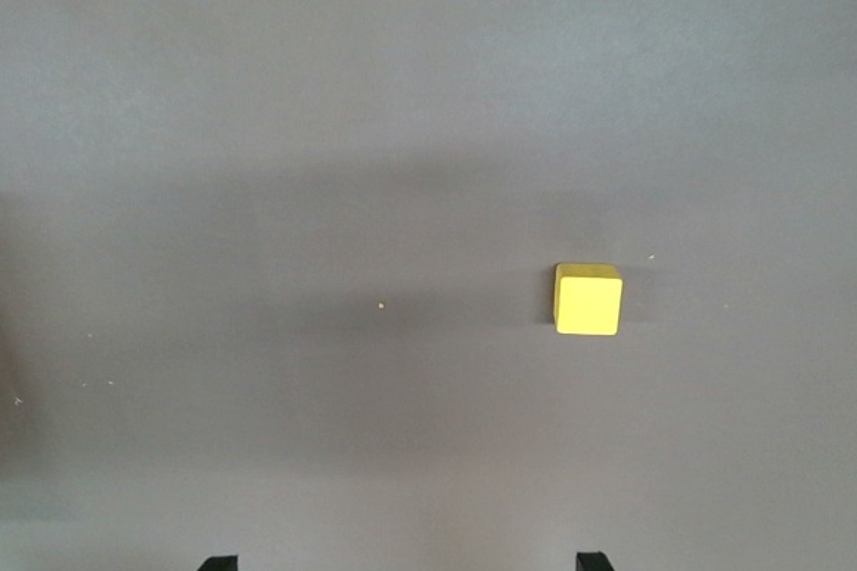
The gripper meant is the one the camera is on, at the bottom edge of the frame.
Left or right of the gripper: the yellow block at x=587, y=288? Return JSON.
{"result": "right"}
